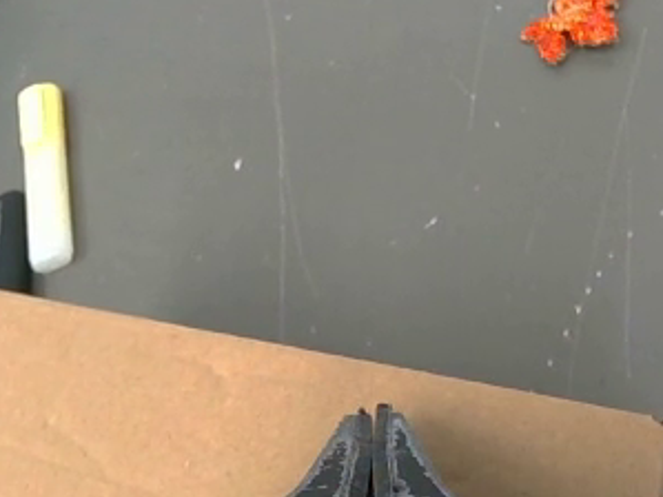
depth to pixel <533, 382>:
13.2 in
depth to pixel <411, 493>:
4.1 in
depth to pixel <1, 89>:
21.5 in
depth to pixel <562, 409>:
5.5 in
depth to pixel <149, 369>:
7.0 in
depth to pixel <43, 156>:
19.1 in
